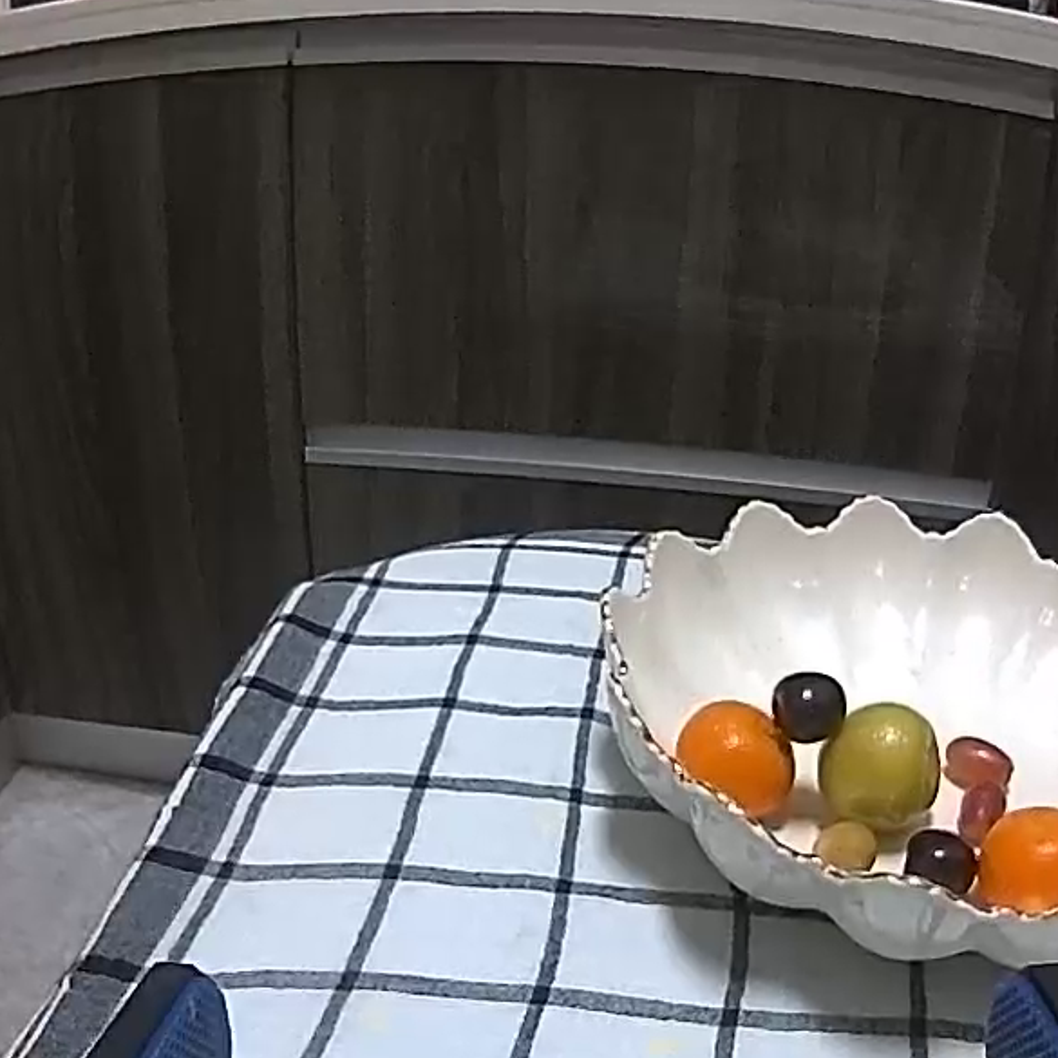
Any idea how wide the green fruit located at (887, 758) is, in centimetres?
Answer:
The green fruit located at (887, 758) is roughly 4 cm across.
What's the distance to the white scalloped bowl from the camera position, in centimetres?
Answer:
Looking through the camera, the white scalloped bowl is about 50 cm away.
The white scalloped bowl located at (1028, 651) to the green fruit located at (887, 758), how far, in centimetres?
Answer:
Between the white scalloped bowl located at (1028, 651) and the green fruit located at (887, 758), the distance is 16 cm.
